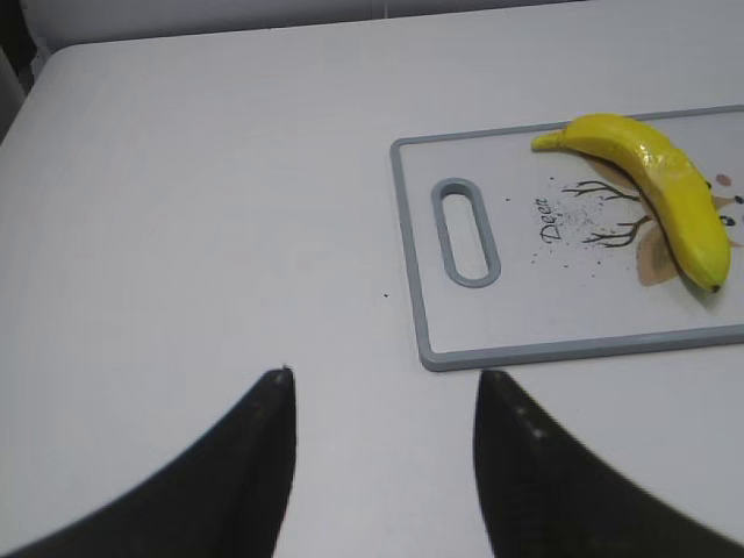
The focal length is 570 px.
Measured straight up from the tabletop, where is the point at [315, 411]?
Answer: ~0.0 centimeters
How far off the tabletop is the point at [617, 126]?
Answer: ~3.5 centimeters
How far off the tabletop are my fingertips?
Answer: ~22.0 centimeters
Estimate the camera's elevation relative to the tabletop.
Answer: ~33.5 centimeters
